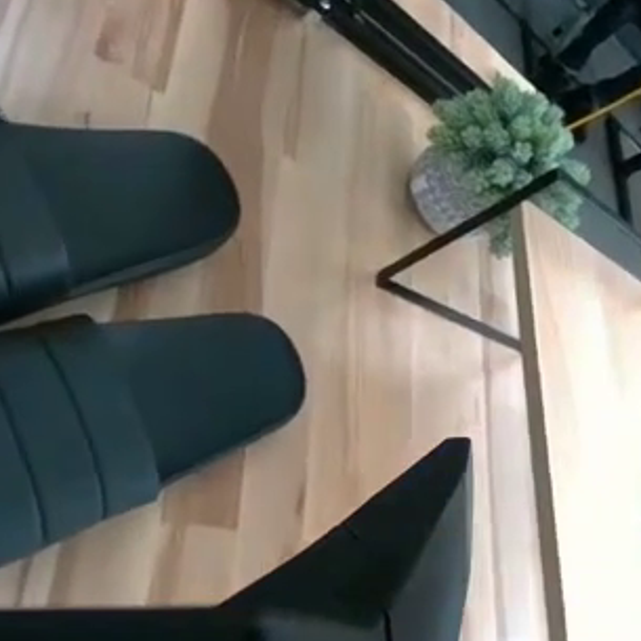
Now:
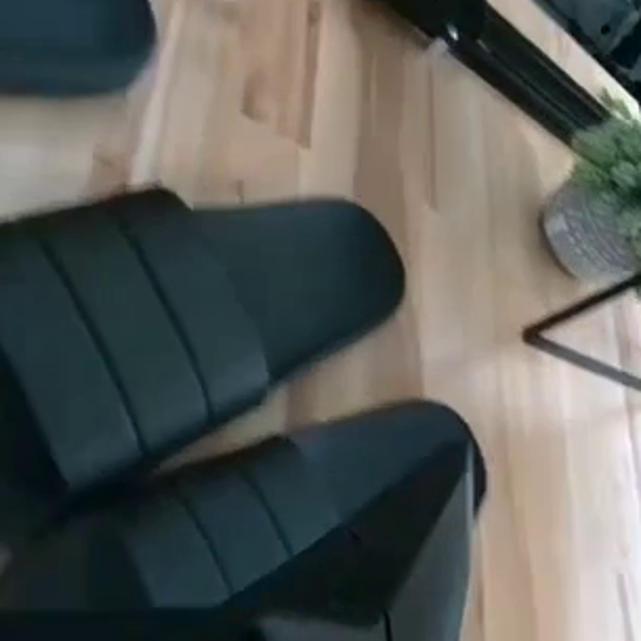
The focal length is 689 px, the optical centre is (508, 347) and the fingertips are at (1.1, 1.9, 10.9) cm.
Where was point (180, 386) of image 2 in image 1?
out of view
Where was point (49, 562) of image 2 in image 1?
out of view
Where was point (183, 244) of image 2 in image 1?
out of view
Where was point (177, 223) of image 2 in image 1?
out of view
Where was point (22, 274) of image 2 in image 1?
out of view
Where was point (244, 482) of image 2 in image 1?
[41, 348]
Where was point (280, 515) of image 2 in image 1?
[72, 380]
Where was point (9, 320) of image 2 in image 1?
out of view
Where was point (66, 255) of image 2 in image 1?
out of view
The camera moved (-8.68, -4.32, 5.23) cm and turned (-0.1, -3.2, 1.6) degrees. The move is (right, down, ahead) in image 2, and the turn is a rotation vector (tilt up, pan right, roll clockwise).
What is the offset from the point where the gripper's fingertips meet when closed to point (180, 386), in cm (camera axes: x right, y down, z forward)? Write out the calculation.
In image 1: out of view, so can't triangulate
Depth ~ 23.1 cm
Right of the camera = (x - centre x) * depth / focal length = (180 - 508) * 23.1 / 689 = -11.0 cm
Down from the camera = (y - centre y) * depth / focal length = (386 - 347) * 23.1 / 689 = 1.3 cm
Offset = (right, down, depth) - fingertips = (-11.0, 1.3, 23.1) - (1.1, 1.9, 10.9) = (-12.1, -0.6, 12.2) cm
Between the fingers? no
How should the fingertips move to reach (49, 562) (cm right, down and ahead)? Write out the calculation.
In image 1: out of view, so can't triangulate
Depth ~ 21.6 cm
Right of the camera ~ -14.6 cm
Down from the camera ~ 6.8 cm
Offset = (right, down, depth) - fingertips = (-14.6, 6.8, 21.6) - (1.1, 1.9, 10.9) = (-15.7, 4.9, 10.7) cm
Between the fingers? no
